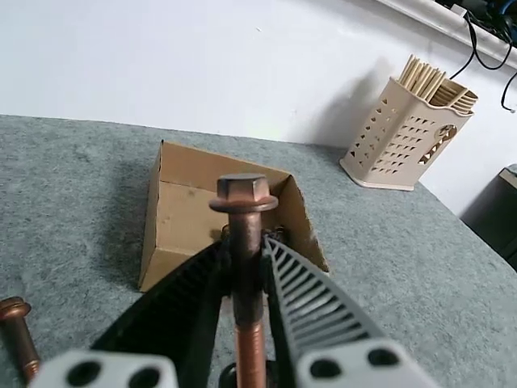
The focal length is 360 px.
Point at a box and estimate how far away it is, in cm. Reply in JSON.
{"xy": [182, 225], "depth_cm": 36.1}
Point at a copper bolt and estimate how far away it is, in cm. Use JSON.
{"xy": [14, 309], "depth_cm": 23.3}
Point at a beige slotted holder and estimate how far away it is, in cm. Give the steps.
Position in the image: (405, 133)
Endpoints: (375, 188), (427, 103)
Apparent size = sqrt((427 - 375)**2 + (188 - 103)**2) = 100 px
Physical size ~ 15.3 cm
Depth = focal length * physical size / apparent size = 360 * 15.3 / 100 = 55.1 cm
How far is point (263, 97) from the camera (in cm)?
53.0
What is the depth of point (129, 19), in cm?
38.7
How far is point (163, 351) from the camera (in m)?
0.081
